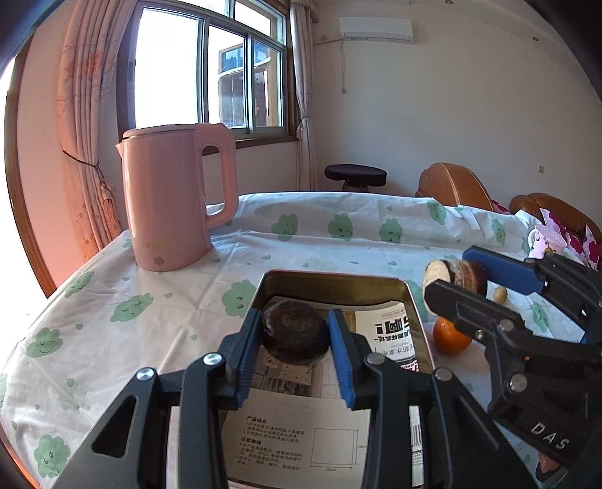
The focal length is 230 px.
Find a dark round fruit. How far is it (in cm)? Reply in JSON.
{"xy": [294, 332], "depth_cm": 10.2}
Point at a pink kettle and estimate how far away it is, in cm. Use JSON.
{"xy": [176, 196], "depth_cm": 28.6}
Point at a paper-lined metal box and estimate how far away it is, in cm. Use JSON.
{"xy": [331, 279], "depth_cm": 23.5}
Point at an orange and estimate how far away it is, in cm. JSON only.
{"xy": [449, 336], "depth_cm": 17.1}
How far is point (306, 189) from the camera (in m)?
2.334
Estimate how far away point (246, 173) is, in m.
1.574
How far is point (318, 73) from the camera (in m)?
1.923
